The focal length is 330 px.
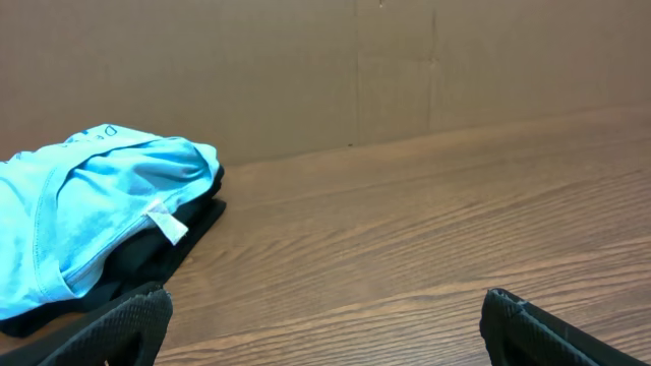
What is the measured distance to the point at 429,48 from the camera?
59.5cm

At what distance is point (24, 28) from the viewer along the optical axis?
0.476 meters

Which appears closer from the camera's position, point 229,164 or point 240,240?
point 240,240

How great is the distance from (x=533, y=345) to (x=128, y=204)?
0.349m

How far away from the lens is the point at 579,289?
30.3cm

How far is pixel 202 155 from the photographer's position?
403 millimetres

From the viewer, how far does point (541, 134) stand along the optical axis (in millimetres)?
621

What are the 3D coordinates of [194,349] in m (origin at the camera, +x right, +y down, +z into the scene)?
(-0.114, 0.142, 0.282)

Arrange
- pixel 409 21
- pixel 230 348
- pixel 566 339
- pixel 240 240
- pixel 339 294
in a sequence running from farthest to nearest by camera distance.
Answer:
pixel 409 21 → pixel 240 240 → pixel 339 294 → pixel 230 348 → pixel 566 339

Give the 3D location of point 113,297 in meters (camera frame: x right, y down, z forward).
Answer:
(-0.205, 0.109, 0.314)

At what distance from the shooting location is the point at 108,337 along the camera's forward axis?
0.229 feet

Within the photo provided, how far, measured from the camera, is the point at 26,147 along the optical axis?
547 millimetres

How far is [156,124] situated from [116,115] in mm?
62

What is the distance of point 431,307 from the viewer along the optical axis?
29.9 centimetres

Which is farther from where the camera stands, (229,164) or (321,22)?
(229,164)

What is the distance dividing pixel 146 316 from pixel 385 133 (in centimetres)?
60.5

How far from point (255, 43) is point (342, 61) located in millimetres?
149
